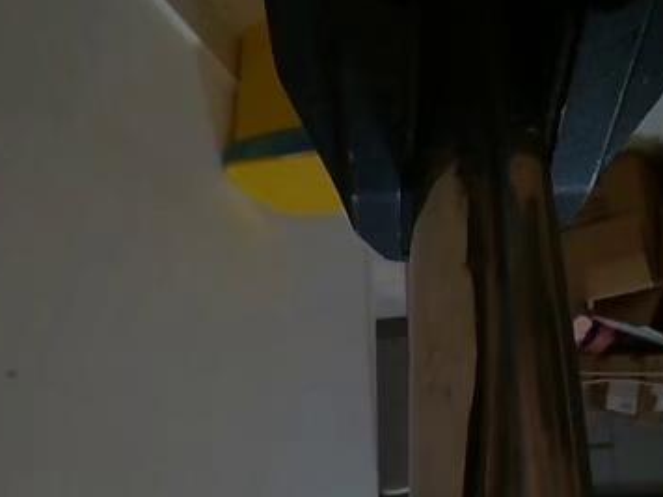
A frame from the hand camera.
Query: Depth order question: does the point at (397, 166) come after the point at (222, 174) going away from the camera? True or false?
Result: False.
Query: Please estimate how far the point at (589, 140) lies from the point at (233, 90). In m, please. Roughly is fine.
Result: roughly 1.12 m
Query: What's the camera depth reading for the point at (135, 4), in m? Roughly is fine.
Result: Maybe 1.02 m.
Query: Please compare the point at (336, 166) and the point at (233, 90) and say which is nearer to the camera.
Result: The point at (336, 166) is in front.
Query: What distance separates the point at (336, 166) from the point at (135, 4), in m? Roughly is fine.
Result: 1.02 m or so.
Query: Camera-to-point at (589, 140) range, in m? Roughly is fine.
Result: Around 0.08 m.
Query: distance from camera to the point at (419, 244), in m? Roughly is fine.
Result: It's 0.07 m away.
